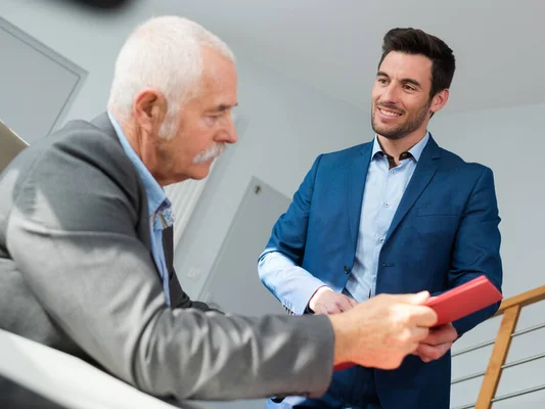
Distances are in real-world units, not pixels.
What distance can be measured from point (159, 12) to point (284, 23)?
1067mm

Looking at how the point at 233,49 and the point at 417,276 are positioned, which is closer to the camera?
the point at 417,276

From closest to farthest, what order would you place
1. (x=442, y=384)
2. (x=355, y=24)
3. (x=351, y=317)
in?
(x=351, y=317)
(x=442, y=384)
(x=355, y=24)

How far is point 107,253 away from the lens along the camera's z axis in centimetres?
100

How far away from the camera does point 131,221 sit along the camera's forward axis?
3.63 feet

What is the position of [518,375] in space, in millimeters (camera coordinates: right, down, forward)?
(1625, 1130, 4886)

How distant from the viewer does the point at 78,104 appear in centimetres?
573

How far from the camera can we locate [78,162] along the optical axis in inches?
42.7

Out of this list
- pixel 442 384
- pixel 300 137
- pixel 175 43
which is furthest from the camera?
pixel 300 137

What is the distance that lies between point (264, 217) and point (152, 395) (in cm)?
540

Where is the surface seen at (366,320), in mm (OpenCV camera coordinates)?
(138, 170, 1084)

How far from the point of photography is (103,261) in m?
0.99

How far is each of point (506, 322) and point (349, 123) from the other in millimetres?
3323

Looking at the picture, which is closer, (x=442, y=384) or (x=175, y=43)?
(x=175, y=43)

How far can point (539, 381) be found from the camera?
187 inches

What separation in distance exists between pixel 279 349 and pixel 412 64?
5.26 ft

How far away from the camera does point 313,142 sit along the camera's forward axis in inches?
268

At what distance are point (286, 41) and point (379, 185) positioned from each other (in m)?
3.87

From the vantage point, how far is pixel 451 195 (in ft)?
6.92

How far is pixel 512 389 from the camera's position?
487cm

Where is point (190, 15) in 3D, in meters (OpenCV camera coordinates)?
(-0.65, -1.49, 5.84)

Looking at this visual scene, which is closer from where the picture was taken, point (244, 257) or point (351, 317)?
point (351, 317)

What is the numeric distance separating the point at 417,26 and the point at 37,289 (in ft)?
15.3
